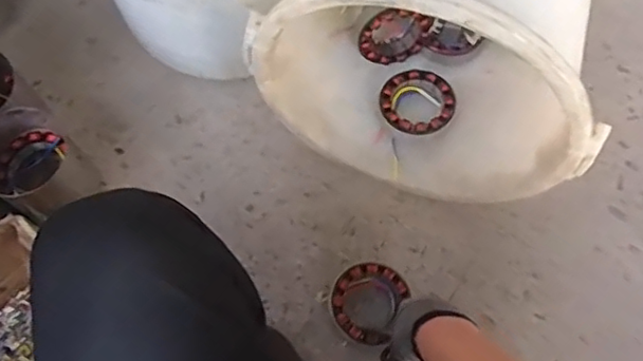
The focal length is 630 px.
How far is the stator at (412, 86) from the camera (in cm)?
95.2
